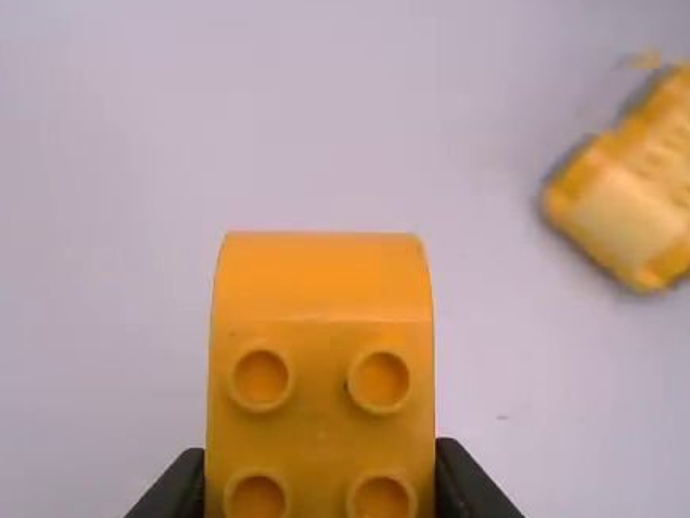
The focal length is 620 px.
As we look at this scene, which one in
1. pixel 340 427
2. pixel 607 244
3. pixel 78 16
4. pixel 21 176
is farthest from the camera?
pixel 78 16

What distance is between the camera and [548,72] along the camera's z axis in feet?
0.902

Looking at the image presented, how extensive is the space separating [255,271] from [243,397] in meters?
0.019

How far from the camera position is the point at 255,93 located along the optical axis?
0.270 metres

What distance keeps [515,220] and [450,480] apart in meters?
0.186

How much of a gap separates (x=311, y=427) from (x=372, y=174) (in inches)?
7.24

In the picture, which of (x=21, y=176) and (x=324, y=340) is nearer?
(x=324, y=340)

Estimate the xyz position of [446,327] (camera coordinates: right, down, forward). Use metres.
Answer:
(0.038, 0.026, 0.237)

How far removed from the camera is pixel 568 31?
28.2cm

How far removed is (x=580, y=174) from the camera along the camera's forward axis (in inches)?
8.82

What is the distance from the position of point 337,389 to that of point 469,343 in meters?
0.158

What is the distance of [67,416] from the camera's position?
0.735 feet

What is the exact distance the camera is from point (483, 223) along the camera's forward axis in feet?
0.823

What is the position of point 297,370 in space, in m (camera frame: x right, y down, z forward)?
(-0.007, 0.015, 0.085)

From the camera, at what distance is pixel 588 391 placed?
230mm

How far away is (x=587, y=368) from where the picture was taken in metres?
0.233

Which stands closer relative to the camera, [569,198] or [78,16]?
[569,198]

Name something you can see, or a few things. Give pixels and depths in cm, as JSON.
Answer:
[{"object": "block", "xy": [321, 399], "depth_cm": 8.4}]
